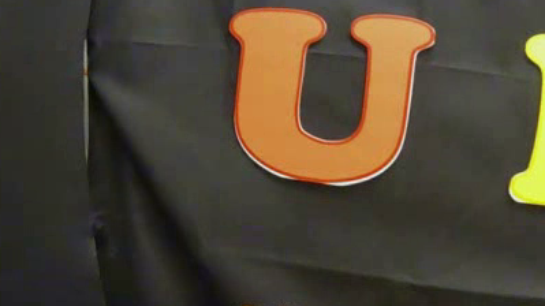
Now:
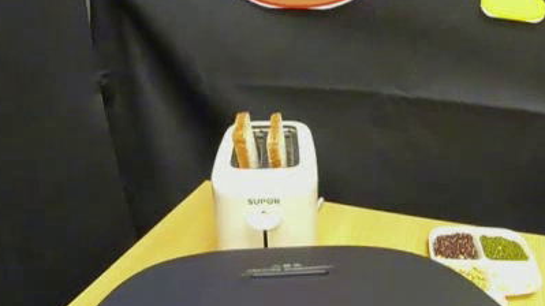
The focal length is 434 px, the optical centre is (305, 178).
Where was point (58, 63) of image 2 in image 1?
[50, 200]
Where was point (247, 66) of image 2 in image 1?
[252, 237]
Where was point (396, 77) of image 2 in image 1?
[410, 261]
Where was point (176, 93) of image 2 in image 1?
[174, 250]
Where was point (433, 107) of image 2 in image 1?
[445, 292]
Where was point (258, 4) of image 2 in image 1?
[270, 172]
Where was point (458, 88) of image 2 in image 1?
[473, 273]
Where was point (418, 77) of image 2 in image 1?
[433, 261]
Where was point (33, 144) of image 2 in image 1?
[19, 281]
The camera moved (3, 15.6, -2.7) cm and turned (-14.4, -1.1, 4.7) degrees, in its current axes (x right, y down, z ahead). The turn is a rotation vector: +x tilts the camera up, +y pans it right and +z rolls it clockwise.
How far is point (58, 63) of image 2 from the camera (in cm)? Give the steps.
In image 1: (50, 200)
Lens distortion: too large to triangulate
Estimated depth ≈ 69.1 cm
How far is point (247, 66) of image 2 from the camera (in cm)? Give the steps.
In image 1: (252, 237)
Lens distortion: too large to triangulate
Estimated depth ≈ 73.2 cm
